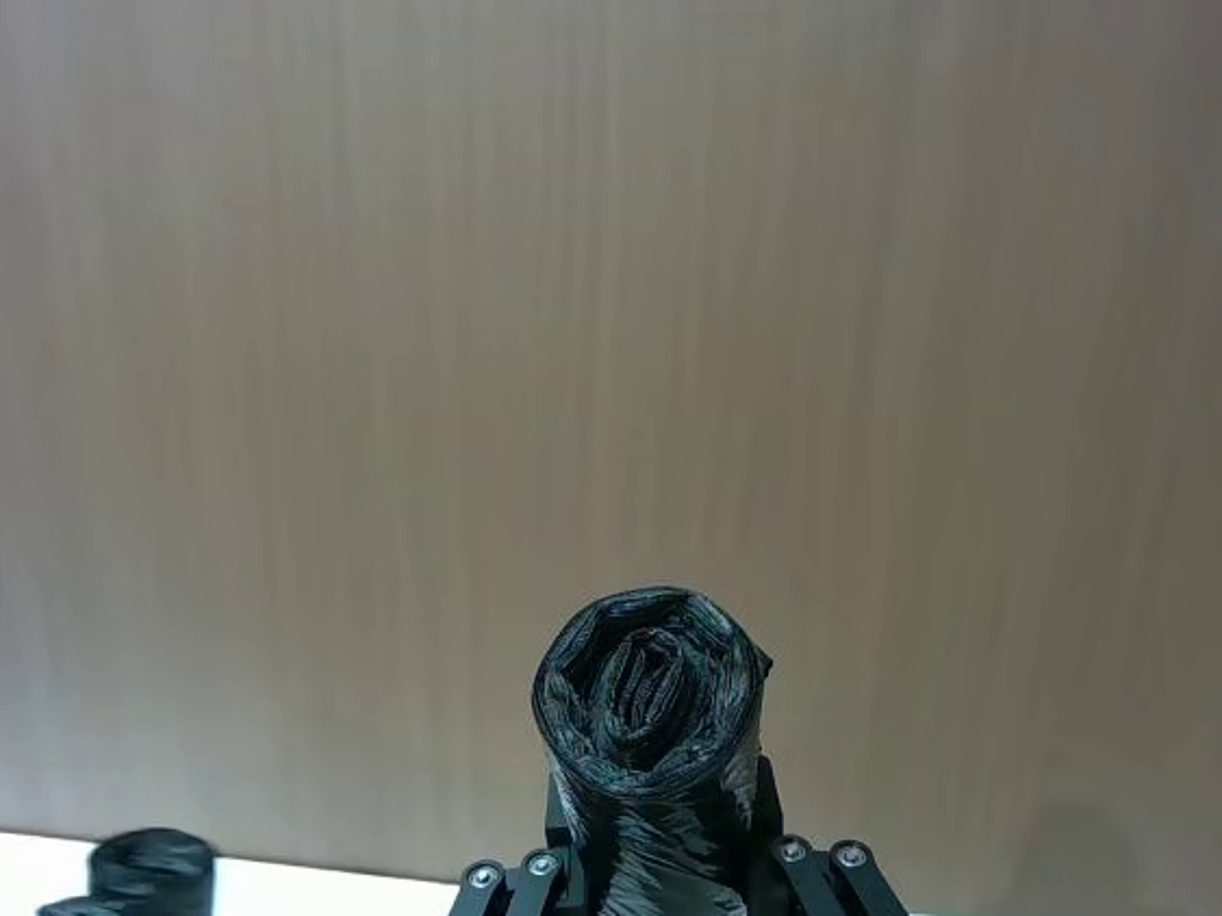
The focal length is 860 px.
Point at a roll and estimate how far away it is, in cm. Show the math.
Pixel: (650, 760)
Opposite edges: (556, 784), (764, 769)
Size in the image = √((764 − 556)² + (784 − 769)²) = 209 px
True size ≈ 3.3 cm
Distance = focal length × true size ÷ size in the image = 860 × 3.3 ÷ 209 = 13.6 cm
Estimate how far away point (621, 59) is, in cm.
36.6
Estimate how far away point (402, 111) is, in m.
0.383
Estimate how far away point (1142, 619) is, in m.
0.425
